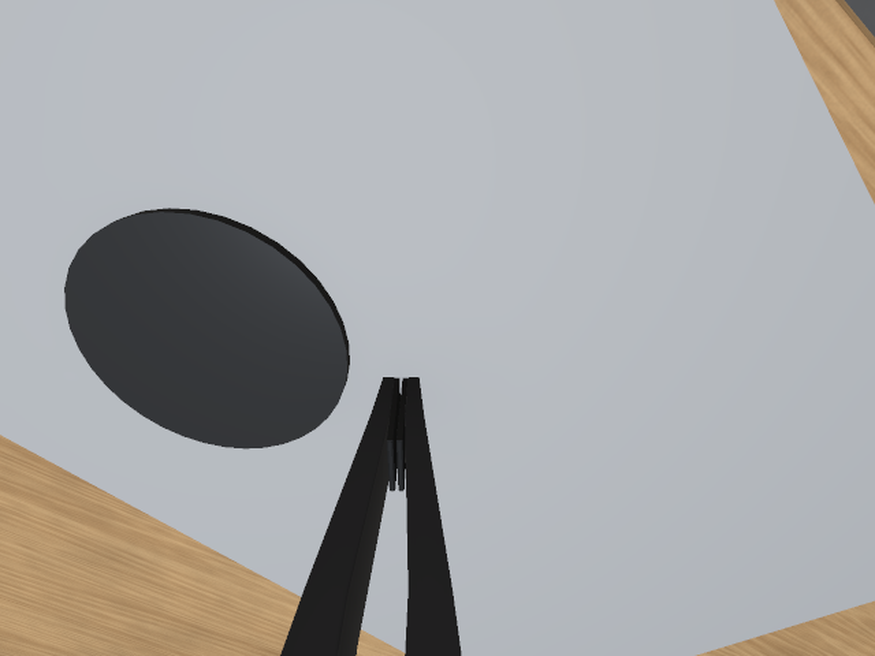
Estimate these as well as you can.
Relative to the gripper, is the coaster @ column 208, row 328 on the left? Return a boolean.
true
How far must I translate sideways so my jaws align with the point at column 149, row 559? A rough figure will do. Reply in plain English.
Around 133 mm left.
In the gripper's frame, what is the left/right and up/down move toward the point at column 300, row 535? A rough figure will do. Reply in plain English.
Needs 51 mm left and 85 mm down to point at the point at column 300, row 535.
